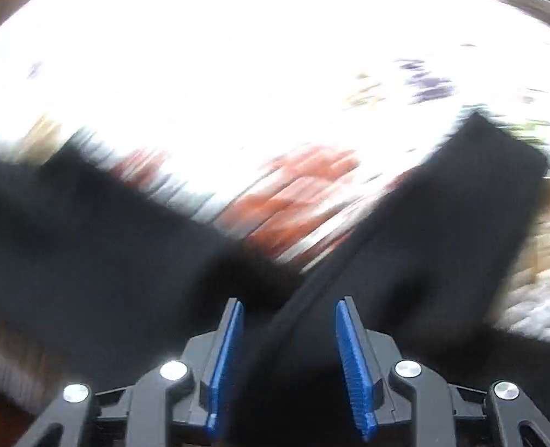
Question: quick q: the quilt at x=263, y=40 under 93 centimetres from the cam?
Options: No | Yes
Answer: Yes

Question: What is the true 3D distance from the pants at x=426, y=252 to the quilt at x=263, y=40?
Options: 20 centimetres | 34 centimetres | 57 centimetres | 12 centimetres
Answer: 34 centimetres

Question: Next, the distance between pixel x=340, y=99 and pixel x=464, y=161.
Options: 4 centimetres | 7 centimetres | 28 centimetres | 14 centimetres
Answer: 14 centimetres

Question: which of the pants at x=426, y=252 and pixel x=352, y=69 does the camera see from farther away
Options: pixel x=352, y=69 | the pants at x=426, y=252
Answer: pixel x=352, y=69

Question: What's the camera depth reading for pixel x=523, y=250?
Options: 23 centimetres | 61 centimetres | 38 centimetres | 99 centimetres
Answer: 23 centimetres

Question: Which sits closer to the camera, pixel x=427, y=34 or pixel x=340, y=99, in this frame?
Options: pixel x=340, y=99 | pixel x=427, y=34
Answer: pixel x=340, y=99

